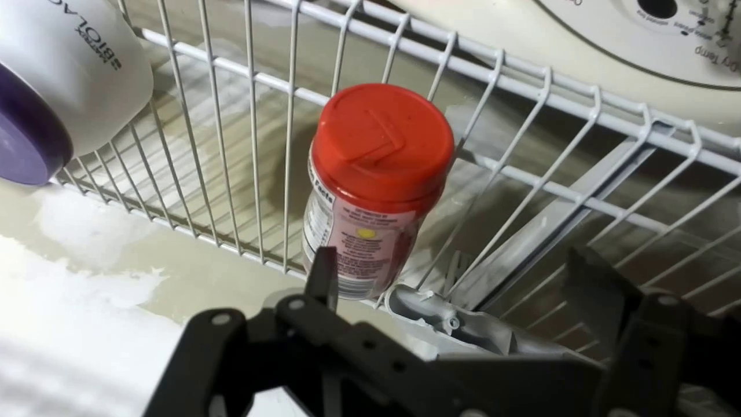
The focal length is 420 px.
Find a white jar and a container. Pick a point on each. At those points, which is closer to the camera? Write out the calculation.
White jar: pixel (76, 68), depth ≈ 21.4 cm
Container: pixel (382, 145), depth ≈ 18.9 cm
Compare the depths: 18.9 < 21.4
Answer: container
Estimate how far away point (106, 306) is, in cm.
42.3
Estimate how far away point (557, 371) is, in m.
0.092
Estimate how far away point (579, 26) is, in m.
0.334
